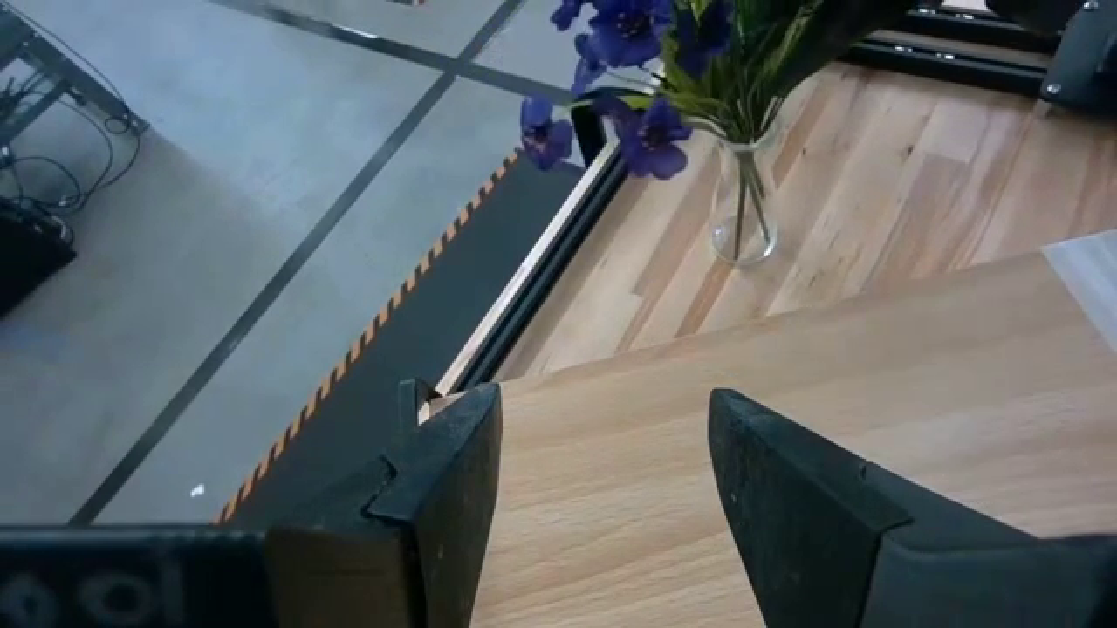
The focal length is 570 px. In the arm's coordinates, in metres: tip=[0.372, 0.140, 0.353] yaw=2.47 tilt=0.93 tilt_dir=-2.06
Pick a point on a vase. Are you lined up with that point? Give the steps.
Vase: at (742, 227)
Spot straight below the gripper: (686, 571)
Gap right in the image: about 0.075 m
Gap up in the image: about 0.282 m
Image right, in the arm's axes = (cos(yaw), sin(yaw)) = (cos(2.47), sin(2.47)) = (-0.783, 0.622)
Image up, in the arm's axes = (-sin(yaw), cos(yaw)) = (-0.622, -0.783)
Move = gap right * image right + gap up * image up = 0.075 * (-0.783, 0.622) + 0.282 * (-0.622, -0.783) = (-0.234, -0.174) m
Target = tip + move = (0.372, 0.140) + (-0.234, -0.174) = (0.138, -0.034) m
Length of the move = sqrt((-0.234)^2 + (-0.174)^2) = 0.292 m
Lined up (within 0.02 m)? 0.292 >= 0.02, so no
